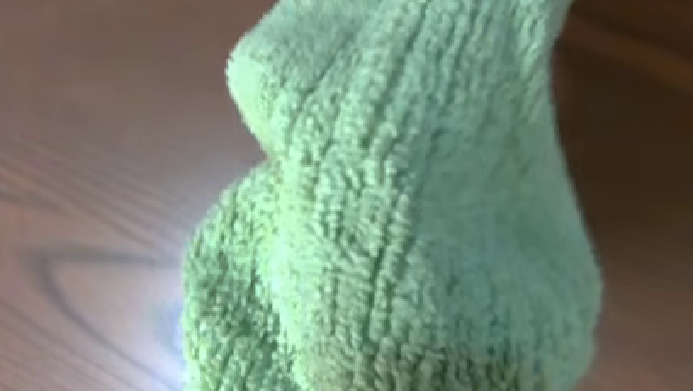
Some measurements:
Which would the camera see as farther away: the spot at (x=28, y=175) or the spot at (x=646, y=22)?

the spot at (x=28, y=175)

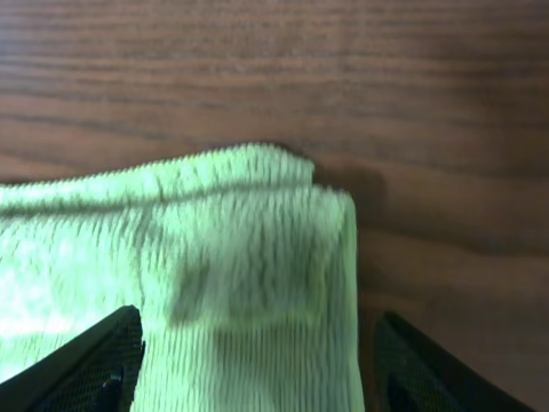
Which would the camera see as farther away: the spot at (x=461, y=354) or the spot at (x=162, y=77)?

the spot at (x=162, y=77)

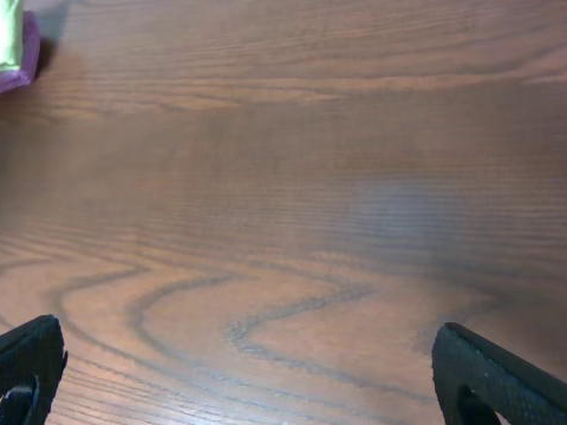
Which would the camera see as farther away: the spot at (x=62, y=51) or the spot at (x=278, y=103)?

the spot at (x=62, y=51)

